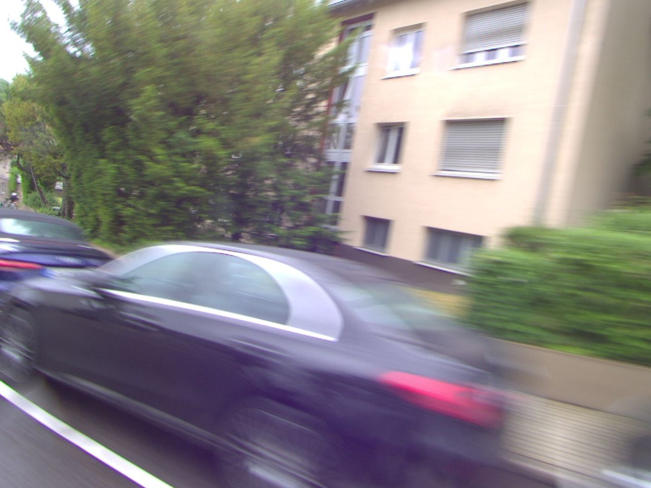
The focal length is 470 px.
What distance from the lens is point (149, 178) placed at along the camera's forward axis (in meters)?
9.91

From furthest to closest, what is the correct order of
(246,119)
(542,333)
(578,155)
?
(578,155)
(246,119)
(542,333)

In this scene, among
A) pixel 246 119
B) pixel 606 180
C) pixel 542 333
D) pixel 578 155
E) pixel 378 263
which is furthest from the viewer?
pixel 378 263

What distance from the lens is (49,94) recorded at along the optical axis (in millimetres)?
10313

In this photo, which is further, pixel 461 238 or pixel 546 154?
pixel 461 238

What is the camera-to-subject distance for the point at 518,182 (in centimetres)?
1094

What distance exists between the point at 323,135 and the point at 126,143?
5316mm

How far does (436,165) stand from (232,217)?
5578mm

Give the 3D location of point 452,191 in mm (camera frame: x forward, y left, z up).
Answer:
(12246, -3256, 1295)

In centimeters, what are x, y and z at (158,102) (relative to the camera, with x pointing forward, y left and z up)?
(893, 316, 258)

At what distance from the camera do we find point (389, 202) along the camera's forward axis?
1380cm

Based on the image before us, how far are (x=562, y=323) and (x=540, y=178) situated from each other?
600 cm

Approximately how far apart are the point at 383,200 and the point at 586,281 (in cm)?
908

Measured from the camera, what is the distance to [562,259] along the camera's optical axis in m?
5.30

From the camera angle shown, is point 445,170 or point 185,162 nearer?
point 185,162

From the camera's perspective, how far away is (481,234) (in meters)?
11.5

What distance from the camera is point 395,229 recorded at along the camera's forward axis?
13502 mm

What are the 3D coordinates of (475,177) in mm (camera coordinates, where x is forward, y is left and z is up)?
(11729, -3704, 1576)

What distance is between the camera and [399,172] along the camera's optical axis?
13.6 m

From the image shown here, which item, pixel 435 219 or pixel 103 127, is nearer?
pixel 103 127

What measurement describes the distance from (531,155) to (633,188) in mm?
4164

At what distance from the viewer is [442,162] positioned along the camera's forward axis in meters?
12.8

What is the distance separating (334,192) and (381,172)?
7.59 feet
